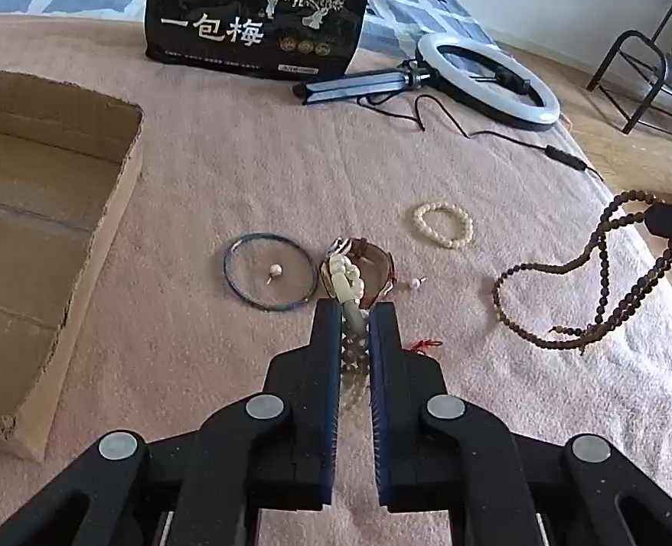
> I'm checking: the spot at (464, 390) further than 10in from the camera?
yes
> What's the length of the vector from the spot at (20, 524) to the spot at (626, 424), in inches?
17.3in
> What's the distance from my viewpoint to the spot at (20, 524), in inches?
2.1in
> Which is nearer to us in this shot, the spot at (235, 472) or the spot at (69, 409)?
the spot at (235, 472)
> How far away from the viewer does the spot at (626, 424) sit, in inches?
13.9in
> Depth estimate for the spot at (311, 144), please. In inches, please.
17.8in
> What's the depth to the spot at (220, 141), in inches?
16.3in
